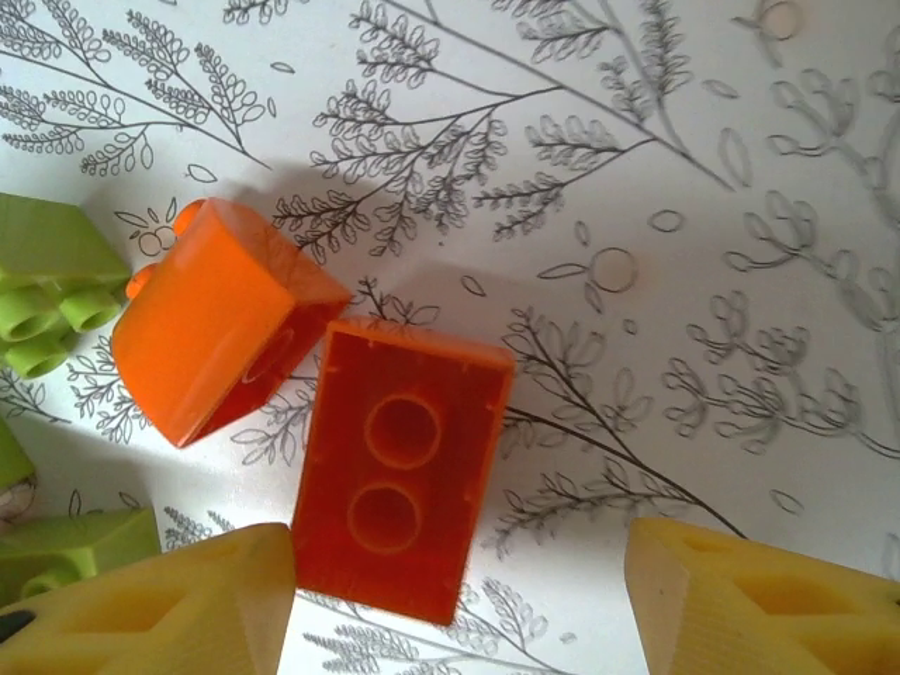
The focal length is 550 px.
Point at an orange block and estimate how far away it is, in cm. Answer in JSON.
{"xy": [411, 401], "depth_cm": 9.4}
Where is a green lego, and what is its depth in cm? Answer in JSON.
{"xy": [63, 277], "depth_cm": 9.9}
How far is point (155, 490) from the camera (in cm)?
12.2
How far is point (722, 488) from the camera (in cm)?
11.1
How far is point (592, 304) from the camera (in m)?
0.110
